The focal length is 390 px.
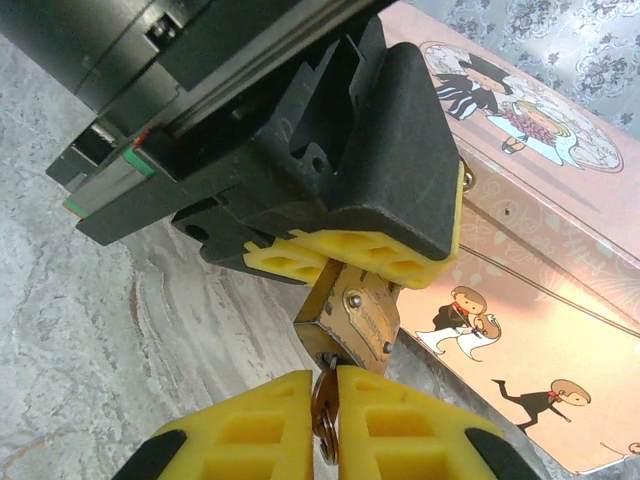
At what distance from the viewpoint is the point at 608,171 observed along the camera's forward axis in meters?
0.17

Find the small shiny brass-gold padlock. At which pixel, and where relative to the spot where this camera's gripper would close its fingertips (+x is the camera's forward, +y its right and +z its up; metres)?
[352,318], offset (0.002, 0.007, 0.016)

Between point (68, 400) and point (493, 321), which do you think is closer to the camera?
point (68, 400)

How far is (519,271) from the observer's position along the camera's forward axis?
136 millimetres

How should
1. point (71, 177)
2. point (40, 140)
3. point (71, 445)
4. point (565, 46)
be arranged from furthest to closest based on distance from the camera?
1. point (565, 46)
2. point (40, 140)
3. point (71, 445)
4. point (71, 177)

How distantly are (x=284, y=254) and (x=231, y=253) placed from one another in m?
0.01

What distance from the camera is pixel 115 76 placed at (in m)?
0.06

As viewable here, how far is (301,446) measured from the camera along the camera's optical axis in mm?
60

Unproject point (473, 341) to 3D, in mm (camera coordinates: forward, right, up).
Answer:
(158, 62, -41)

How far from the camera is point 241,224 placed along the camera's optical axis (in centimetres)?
9.0

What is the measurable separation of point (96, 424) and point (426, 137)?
13.0 centimetres

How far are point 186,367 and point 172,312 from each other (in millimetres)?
23

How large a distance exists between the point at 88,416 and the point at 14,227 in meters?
0.08

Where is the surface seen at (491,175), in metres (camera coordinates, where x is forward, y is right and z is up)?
(0.126, 0.055, 0.021)

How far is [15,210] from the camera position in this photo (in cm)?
15.0

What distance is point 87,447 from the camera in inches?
4.62

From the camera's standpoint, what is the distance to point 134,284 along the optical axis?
154 millimetres

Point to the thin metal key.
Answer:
[324, 402]

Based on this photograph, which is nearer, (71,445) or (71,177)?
(71,177)
